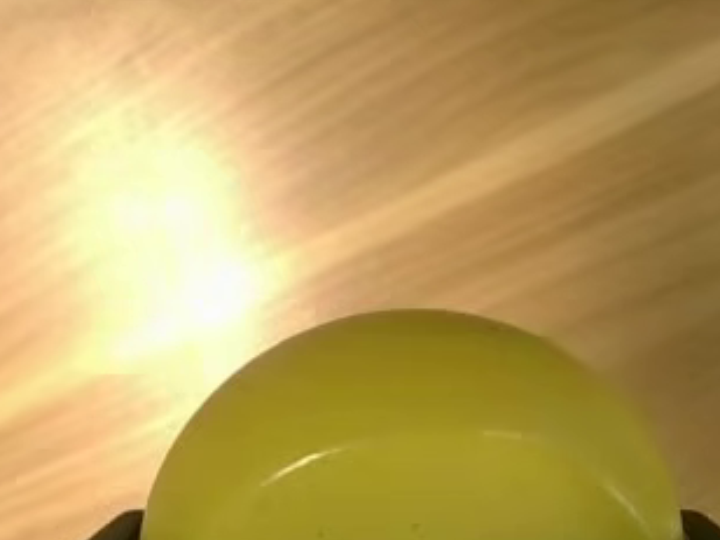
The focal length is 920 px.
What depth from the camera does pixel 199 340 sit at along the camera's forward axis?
0.300 metres

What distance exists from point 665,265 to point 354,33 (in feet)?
0.417

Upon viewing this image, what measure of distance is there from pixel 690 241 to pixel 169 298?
0.170 meters

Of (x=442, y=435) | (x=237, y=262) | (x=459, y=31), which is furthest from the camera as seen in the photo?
(x=237, y=262)

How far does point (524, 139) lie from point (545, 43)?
30 millimetres

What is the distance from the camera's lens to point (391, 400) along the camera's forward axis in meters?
0.070

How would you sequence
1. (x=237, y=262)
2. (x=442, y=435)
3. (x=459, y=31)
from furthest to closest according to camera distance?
(x=237, y=262), (x=459, y=31), (x=442, y=435)

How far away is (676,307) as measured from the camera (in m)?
0.306

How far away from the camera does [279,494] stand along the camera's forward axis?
6.9 cm

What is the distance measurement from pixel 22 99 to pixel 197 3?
5.9 centimetres

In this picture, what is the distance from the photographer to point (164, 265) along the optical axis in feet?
0.951

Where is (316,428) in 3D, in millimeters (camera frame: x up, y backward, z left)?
(-12, -70, 3)

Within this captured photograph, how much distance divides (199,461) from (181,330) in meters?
0.229

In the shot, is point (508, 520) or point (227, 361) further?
point (227, 361)

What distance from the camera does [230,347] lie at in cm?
30.2

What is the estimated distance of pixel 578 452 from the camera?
68mm

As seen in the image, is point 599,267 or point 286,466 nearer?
point 286,466

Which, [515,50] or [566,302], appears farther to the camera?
[566,302]

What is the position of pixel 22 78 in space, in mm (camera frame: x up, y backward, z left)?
(55, -266, 97)

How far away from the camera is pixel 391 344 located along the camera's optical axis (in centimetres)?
7.6

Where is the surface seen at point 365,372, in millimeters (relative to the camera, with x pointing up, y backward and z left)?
(-8, -73, -1)

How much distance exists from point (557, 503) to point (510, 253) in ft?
0.754

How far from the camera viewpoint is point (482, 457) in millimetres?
67
